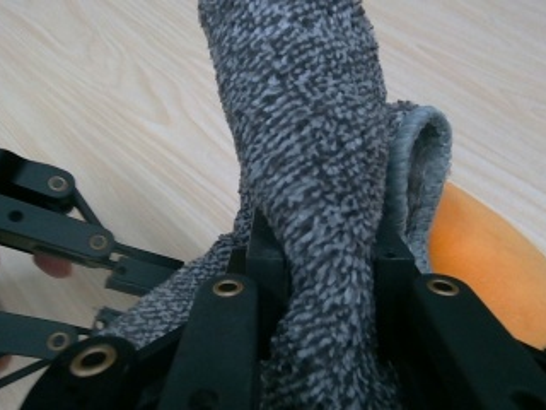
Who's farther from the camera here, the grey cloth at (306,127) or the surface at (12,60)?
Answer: the surface at (12,60)
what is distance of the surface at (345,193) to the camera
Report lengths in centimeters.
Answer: 7.3 centimetres
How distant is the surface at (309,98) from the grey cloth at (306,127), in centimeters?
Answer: 0.6 centimetres
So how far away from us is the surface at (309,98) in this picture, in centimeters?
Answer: 7.7 centimetres
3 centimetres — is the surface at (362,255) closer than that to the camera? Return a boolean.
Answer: false
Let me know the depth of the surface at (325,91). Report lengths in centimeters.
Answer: 7.6 centimetres
